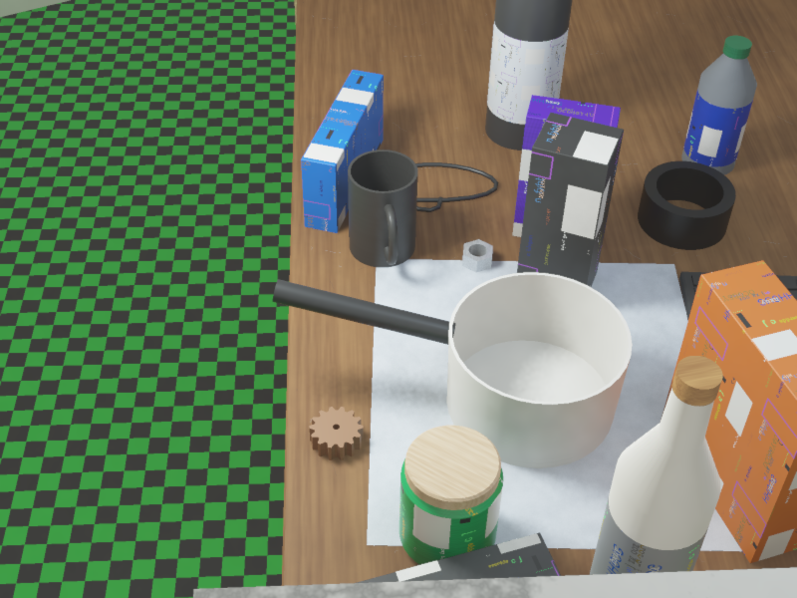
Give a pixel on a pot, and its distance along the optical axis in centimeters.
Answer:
(515, 357), 116.3 centimeters

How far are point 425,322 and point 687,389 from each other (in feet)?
1.18

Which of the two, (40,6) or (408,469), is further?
(40,6)

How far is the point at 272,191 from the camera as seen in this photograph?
2765mm

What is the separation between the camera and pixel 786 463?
2.967 feet

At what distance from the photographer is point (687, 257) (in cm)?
128.3

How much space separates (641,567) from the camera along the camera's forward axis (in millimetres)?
850

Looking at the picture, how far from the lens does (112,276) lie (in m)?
2.54

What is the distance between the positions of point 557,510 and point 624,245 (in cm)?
38.2

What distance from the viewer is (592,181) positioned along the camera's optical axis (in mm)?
1103

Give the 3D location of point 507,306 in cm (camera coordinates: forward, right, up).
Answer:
(114.3, 11.0, -0.7)

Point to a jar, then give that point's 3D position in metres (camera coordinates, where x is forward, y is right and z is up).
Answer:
(449, 493), at (0.915, 0.041, -0.156)

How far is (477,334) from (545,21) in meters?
0.39

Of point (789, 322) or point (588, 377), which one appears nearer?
point (789, 322)

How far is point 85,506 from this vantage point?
2098 millimetres

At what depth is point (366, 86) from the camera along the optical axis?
4.409 feet

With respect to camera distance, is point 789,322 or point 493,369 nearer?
point 789,322

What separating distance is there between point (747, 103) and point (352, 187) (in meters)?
0.48

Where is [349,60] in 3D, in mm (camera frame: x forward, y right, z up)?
(1562, -68, 327)
